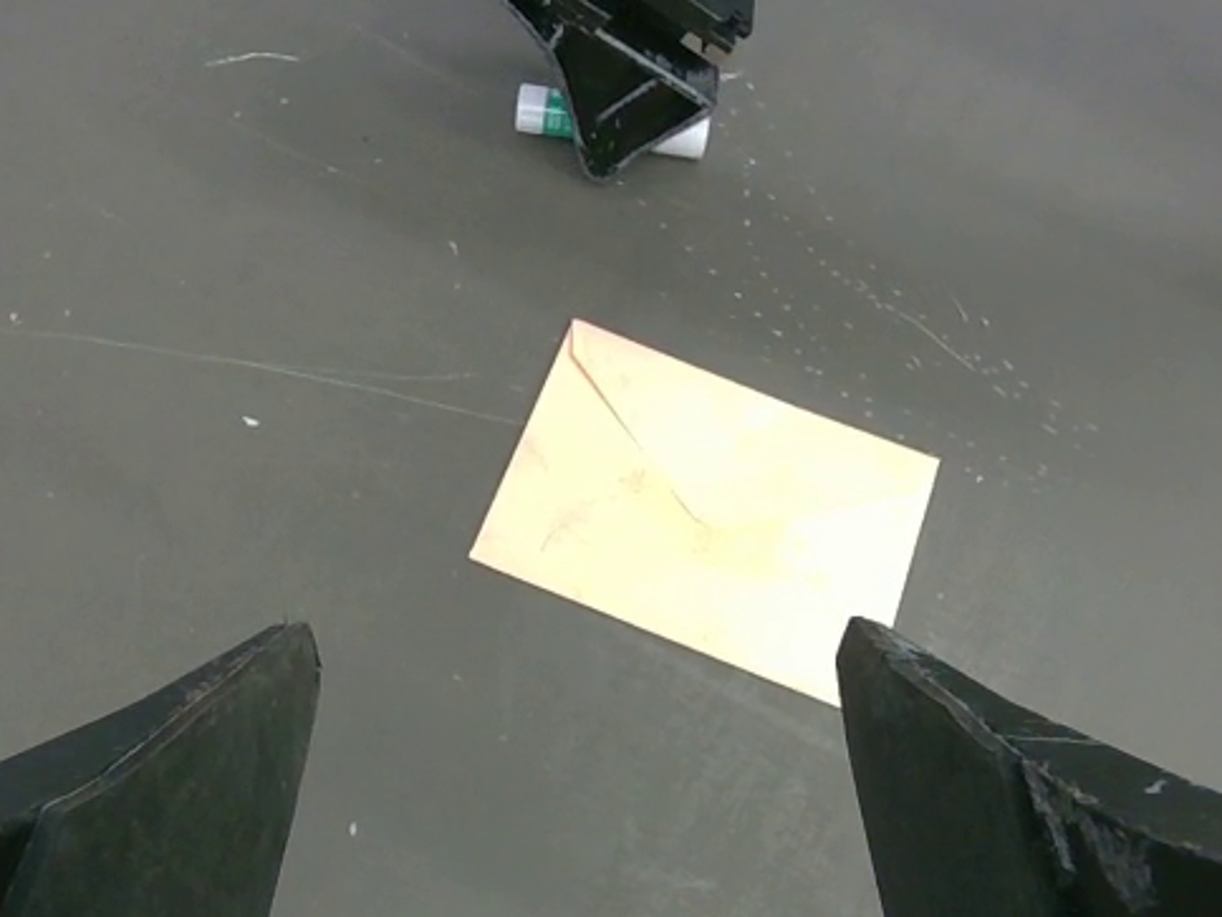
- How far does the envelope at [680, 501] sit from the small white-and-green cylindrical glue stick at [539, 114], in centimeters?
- 18.5 cm
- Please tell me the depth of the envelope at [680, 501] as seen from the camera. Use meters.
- 0.389 m
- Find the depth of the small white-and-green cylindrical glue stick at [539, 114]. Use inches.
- 17.0 in
